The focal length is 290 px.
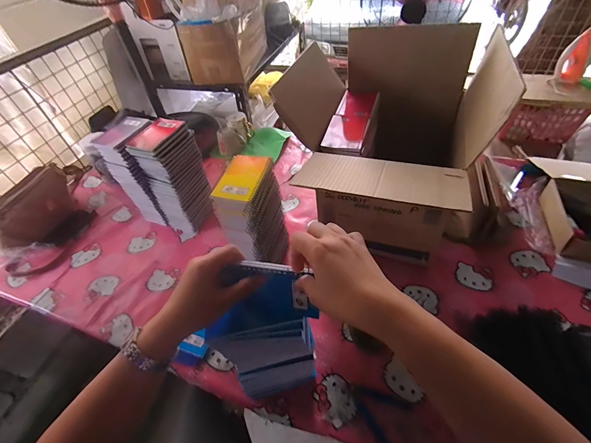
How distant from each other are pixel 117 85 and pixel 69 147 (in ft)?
1.085

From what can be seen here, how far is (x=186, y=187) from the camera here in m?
0.799

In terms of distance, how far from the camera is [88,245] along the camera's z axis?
0.857 metres

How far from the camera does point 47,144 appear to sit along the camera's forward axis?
1015 millimetres

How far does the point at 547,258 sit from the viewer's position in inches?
27.17

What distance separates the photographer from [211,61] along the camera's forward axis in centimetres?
109.1

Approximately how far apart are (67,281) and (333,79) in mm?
872

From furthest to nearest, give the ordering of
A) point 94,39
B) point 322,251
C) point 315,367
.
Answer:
point 94,39
point 315,367
point 322,251

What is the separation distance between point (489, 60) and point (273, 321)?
617mm

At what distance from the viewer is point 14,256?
83.3cm

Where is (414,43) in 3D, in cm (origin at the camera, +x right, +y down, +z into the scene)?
(27.1, -40.6, 67.2)

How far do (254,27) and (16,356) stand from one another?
1.406 metres

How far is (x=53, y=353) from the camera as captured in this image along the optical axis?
1.057m

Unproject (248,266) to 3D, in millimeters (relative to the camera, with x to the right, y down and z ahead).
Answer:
(-59, 56, 363)

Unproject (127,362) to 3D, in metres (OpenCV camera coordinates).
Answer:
(-0.185, 0.156, 0.325)

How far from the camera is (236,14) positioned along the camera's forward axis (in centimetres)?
102.0

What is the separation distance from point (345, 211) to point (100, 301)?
2.123ft

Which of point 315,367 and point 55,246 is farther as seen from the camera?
point 55,246

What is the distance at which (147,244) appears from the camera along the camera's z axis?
856 mm

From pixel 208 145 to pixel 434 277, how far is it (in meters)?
0.933

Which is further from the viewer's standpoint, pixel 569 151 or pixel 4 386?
pixel 569 151

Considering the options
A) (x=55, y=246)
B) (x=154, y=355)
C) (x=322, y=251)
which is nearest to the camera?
(x=322, y=251)

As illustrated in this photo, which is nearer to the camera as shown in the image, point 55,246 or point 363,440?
point 363,440
